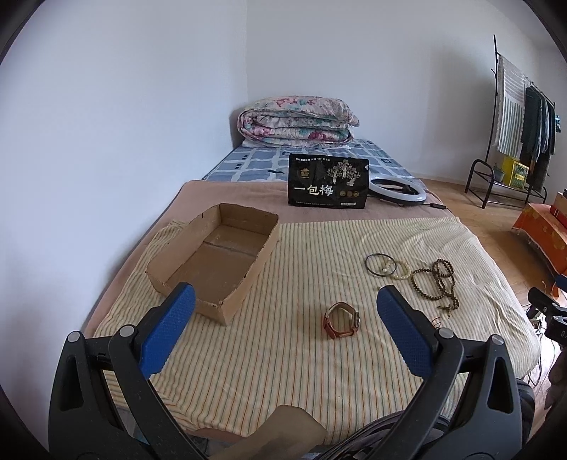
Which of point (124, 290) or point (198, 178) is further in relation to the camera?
point (198, 178)

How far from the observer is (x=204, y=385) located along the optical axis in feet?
0.74

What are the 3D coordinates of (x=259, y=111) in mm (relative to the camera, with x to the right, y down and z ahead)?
(-141, -660, 1167)

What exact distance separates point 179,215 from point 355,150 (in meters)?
1.15

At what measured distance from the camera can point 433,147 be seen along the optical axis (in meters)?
1.64

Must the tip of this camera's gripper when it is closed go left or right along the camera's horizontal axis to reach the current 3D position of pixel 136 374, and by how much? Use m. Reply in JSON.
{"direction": "left", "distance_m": 0.046}

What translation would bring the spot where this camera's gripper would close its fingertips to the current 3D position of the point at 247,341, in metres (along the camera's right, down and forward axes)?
(-0.055, 0.144, 0.162)

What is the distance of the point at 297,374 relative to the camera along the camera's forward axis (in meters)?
0.25

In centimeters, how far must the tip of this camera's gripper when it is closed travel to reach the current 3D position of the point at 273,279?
28.0

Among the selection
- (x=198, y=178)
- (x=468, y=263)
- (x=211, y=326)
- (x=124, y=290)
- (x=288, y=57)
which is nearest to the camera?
(x=211, y=326)

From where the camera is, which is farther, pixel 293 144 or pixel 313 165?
pixel 293 144

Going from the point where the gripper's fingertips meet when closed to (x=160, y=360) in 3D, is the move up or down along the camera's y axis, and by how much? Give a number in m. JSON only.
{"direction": "down", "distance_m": 0.022}

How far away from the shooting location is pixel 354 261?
436 millimetres

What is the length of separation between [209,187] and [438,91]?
2073mm

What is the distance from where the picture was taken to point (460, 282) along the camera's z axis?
1.173 feet

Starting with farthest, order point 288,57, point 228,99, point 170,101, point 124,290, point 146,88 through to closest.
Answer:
point 288,57 → point 228,99 → point 170,101 → point 146,88 → point 124,290

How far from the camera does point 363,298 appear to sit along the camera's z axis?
35.6cm

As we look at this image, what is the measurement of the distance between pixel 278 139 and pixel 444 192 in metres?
1.53

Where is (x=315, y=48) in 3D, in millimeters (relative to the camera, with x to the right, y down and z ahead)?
(251, -1376, 1294)

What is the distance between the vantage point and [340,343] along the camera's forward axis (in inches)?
11.30

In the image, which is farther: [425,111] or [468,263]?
[425,111]

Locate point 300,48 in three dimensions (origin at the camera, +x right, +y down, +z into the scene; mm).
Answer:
(129, -1373, 1303)

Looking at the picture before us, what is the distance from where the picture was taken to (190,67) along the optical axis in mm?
631

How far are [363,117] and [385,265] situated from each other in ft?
5.18

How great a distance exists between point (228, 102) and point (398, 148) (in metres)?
1.48

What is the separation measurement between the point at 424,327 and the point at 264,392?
25.4 centimetres

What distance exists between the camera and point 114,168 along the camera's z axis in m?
0.39
